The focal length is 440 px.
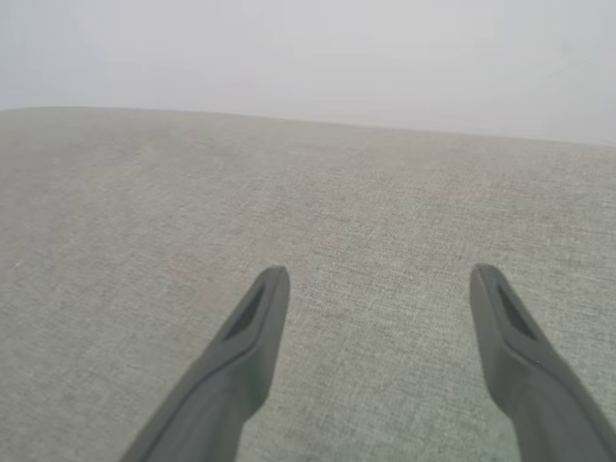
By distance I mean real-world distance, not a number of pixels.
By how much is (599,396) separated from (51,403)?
0.188 meters

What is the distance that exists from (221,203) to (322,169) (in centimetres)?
5.9

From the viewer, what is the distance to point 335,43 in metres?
0.425

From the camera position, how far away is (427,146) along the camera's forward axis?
0.257 m

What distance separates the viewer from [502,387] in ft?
0.259

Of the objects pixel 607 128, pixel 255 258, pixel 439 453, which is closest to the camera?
pixel 439 453

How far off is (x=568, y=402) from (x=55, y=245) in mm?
261

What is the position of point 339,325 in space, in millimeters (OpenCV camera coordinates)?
(12, 35, 168)

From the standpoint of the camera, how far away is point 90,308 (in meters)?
0.213

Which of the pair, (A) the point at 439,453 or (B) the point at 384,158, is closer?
(A) the point at 439,453

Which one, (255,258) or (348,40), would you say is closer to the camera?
(255,258)

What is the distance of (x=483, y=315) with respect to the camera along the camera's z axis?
3.51 inches

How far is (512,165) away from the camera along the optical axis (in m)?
0.222

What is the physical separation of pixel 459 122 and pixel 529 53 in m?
0.091

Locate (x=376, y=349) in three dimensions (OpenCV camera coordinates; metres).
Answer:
(0.024, 0.041, 0.156)

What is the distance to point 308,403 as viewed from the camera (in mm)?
149

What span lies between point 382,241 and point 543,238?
6.8 centimetres

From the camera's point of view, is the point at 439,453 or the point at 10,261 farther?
the point at 10,261

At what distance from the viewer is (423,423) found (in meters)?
0.134

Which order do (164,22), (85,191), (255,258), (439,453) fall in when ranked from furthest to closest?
(164,22), (85,191), (255,258), (439,453)

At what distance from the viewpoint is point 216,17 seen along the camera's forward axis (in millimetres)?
466

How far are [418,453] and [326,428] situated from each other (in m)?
0.029

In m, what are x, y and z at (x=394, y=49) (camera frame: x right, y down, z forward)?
(0.081, -0.170, 0.401)
